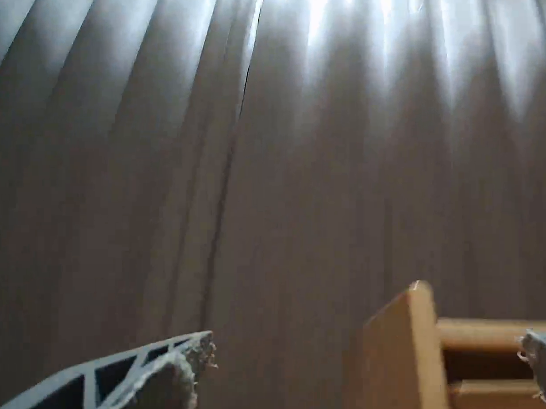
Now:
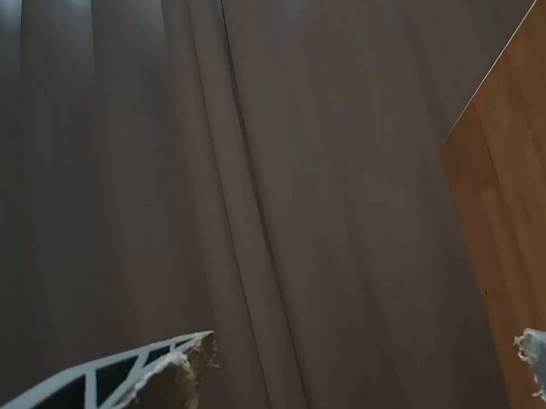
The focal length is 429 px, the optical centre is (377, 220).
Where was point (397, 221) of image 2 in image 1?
[321, 363]
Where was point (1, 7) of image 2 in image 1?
[50, 46]
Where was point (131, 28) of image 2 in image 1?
[153, 115]
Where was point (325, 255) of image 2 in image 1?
[245, 375]
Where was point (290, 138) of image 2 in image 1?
[252, 257]
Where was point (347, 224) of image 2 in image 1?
[275, 352]
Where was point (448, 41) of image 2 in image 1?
[416, 217]
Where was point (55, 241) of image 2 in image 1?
[10, 274]
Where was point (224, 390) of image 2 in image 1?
out of view
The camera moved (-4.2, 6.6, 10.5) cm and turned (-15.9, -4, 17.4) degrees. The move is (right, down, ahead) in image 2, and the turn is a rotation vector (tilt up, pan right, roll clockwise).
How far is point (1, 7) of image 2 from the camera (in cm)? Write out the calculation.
Match in image 1: (50, 46)
Lens distortion: too large to triangulate
Depth ≈ 102.6 cm
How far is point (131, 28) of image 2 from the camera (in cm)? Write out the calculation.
Match in image 1: (153, 115)
Lens distortion: too large to triangulate
Depth ≈ 101.5 cm
